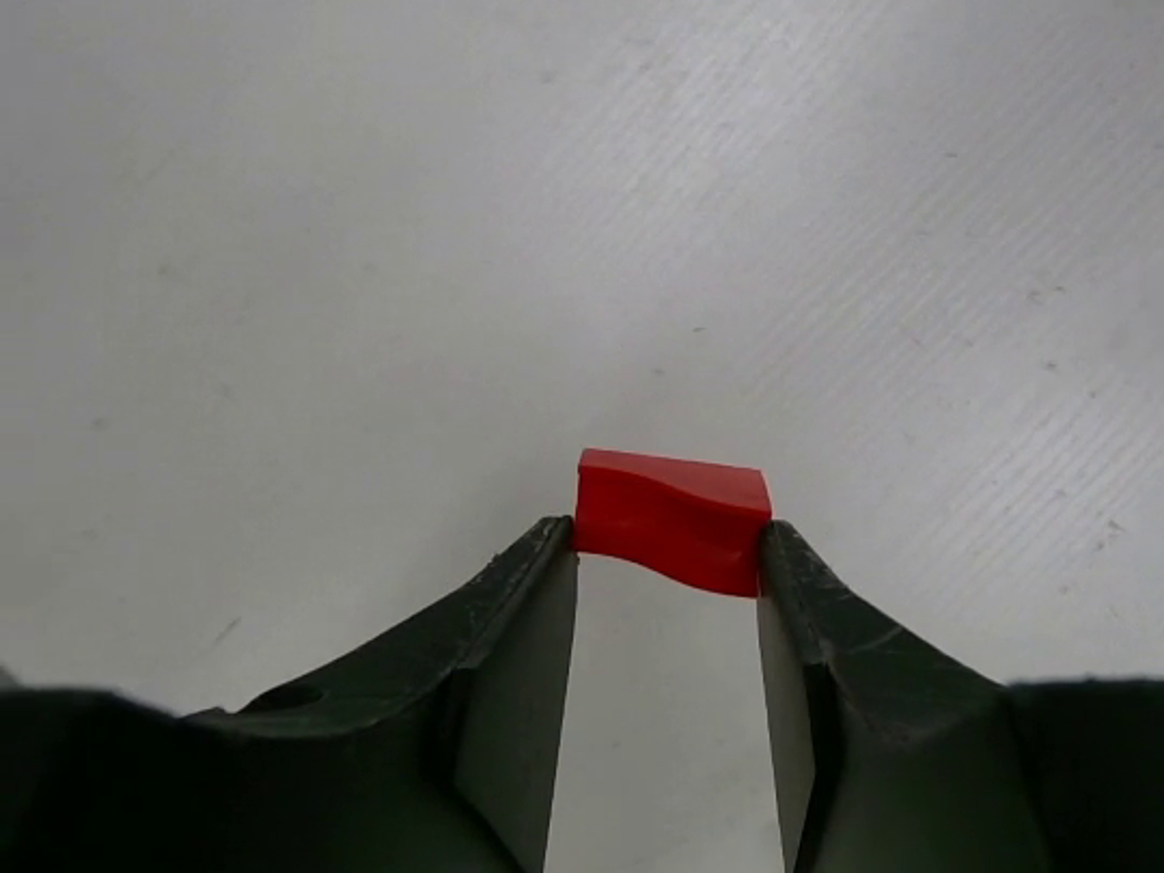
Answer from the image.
width of the small red brick in cm? Leave out the unit. 1.9
length the small red brick please
Measure in cm. Leave out the unit. 3.1
How far does the camera sit from the small red brick in cm? Leave out the unit. 13.6
